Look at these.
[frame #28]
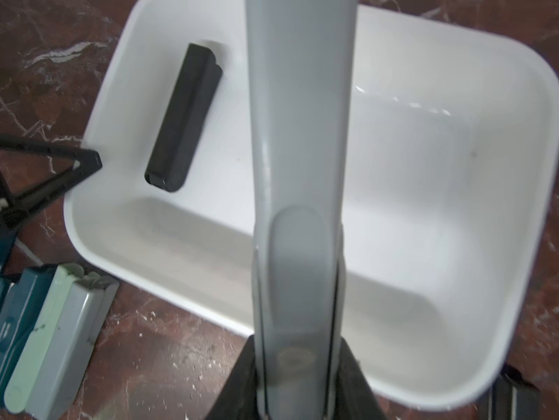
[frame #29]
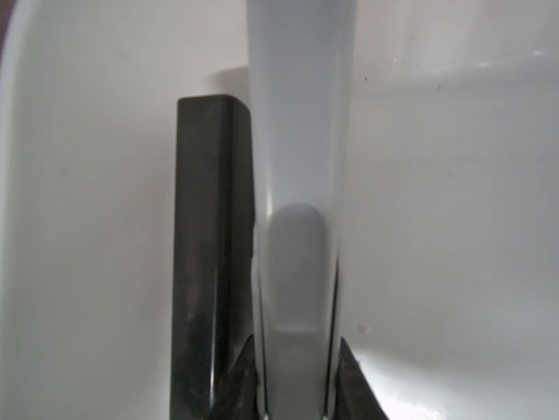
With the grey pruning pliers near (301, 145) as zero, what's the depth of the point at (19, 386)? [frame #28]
The point at (19, 386) is 213 millimetres farther back.
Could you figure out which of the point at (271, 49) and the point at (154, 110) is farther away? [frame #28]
Farther: the point at (154, 110)
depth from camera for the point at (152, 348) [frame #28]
Around 266 millimetres.
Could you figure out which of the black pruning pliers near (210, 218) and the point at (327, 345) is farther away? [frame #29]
The black pruning pliers near (210, 218).
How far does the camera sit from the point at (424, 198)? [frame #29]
Maybe 94 millimetres.
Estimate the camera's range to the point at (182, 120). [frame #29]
Maybe 95 millimetres.
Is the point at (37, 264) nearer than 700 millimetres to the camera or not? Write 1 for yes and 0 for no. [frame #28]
1
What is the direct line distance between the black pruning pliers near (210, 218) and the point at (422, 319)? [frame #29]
It's about 95 millimetres.
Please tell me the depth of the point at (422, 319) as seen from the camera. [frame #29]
I'd estimate 95 millimetres.
